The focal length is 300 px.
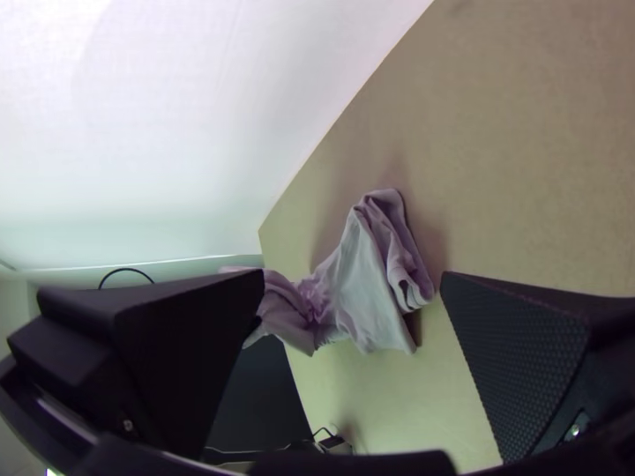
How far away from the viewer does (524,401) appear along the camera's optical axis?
5.3 centimetres

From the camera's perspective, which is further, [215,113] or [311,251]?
[311,251]

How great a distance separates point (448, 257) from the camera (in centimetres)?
31.1

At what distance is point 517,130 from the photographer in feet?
0.694

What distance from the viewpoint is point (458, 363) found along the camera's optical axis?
31.0 cm

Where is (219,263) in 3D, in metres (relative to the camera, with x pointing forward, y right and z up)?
(1.509, -0.508, -0.137)

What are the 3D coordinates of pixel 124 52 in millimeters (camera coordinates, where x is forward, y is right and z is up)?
(277, -260, 224)

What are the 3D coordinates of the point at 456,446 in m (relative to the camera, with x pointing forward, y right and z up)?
(0.315, 0.177, -0.300)

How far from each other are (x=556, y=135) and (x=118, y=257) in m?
1.344

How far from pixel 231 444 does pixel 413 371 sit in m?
1.468

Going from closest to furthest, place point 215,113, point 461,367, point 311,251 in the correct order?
point 461,367
point 215,113
point 311,251

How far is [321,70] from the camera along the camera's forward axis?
15.79 inches

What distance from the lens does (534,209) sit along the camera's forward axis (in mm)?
211

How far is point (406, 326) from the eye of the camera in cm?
39.0

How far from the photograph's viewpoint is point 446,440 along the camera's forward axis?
33.1 cm

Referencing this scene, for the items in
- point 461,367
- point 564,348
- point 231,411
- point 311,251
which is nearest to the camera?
point 564,348

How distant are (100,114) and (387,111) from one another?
447 millimetres

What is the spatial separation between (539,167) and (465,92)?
112 millimetres

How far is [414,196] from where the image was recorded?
348 millimetres

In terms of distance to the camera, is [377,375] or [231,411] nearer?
[377,375]

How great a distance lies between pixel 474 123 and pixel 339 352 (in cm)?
49.4

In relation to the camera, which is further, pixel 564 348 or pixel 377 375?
pixel 377 375

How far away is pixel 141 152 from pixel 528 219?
1.996 ft
